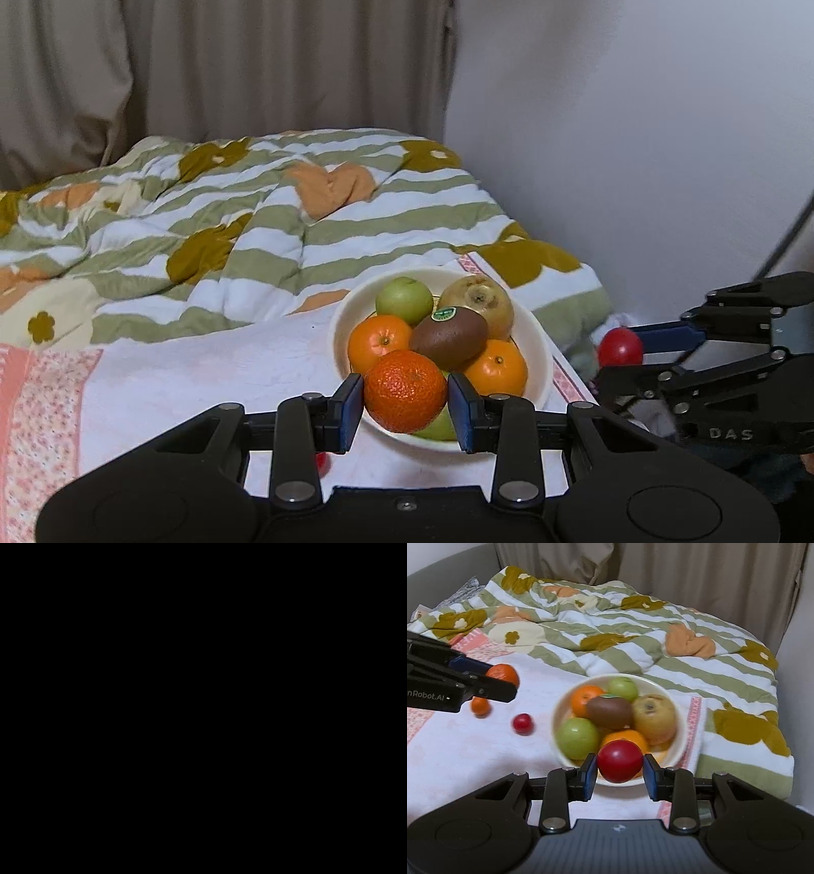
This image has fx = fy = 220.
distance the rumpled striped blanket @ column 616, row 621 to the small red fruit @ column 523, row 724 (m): 0.76
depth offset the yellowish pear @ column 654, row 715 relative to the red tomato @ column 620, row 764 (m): 0.15
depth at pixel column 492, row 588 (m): 1.03
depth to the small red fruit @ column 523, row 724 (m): 0.32
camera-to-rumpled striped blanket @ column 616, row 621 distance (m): 0.94
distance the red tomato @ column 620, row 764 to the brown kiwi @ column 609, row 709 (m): 0.14
